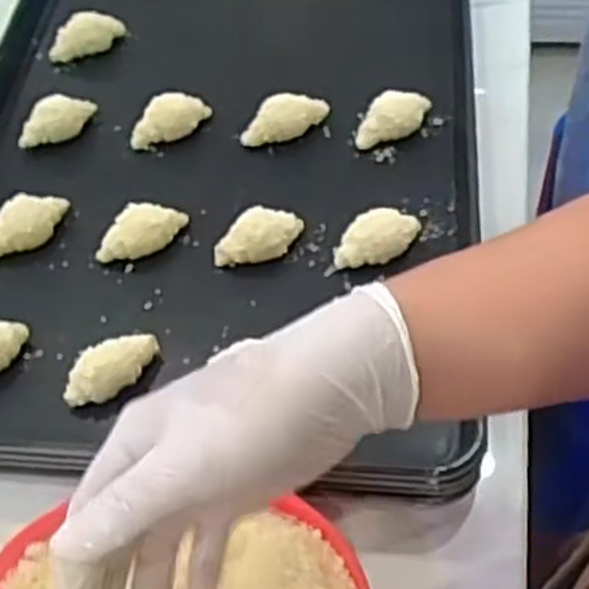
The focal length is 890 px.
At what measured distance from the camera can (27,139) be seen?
72.0 cm

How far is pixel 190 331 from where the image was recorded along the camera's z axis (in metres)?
0.614

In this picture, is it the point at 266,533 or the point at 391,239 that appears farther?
the point at 391,239

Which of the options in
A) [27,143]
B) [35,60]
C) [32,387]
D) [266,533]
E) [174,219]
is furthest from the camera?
[35,60]

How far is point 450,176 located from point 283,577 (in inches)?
14.31

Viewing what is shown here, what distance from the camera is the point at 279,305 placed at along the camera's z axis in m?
0.626

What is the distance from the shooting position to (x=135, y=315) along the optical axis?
0.620 metres

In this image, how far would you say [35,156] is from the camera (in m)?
0.713

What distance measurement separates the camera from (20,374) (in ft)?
1.953

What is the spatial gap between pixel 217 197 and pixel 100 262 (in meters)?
0.107

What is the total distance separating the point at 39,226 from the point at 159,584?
337 millimetres

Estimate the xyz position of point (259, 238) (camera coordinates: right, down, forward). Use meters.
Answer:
(-0.025, -0.040, 0.625)

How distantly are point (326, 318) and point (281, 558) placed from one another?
0.145 m

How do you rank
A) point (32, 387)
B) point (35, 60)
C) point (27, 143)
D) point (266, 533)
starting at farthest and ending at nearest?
point (35, 60) > point (27, 143) > point (32, 387) > point (266, 533)

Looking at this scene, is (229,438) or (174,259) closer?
(229,438)

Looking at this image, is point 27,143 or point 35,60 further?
point 35,60

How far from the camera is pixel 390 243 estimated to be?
0.623m

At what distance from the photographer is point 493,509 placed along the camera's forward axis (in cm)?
54.9

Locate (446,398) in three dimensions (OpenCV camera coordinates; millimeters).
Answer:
(64, 44, 377)

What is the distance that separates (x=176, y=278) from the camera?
0.642 meters

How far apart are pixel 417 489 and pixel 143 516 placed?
23.5 centimetres

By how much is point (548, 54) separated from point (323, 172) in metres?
1.735

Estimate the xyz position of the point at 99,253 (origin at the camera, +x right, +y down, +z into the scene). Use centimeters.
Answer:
(-14.3, -3.0, 64.5)
